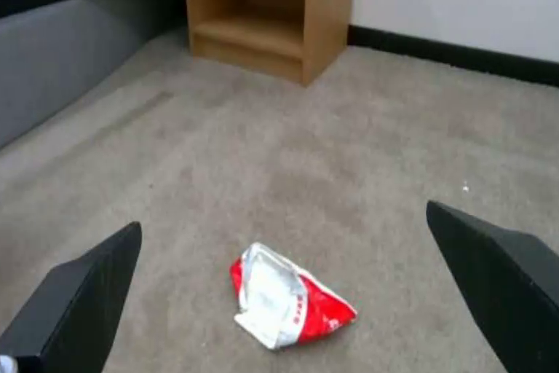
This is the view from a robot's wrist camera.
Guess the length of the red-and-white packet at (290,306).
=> Approximately 136 millimetres.
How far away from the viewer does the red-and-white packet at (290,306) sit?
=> Approximately 425 millimetres.
